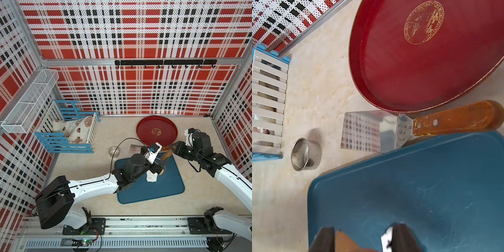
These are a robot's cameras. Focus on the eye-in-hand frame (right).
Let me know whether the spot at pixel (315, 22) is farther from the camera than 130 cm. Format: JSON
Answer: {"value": false}
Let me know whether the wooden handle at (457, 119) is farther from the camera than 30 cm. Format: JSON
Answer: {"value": false}
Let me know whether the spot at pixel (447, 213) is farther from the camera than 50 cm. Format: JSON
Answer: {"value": false}
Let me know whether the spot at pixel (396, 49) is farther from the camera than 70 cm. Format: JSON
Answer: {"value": false}
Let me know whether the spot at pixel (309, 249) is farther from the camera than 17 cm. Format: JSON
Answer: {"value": false}
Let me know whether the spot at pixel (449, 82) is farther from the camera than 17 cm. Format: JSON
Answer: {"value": true}
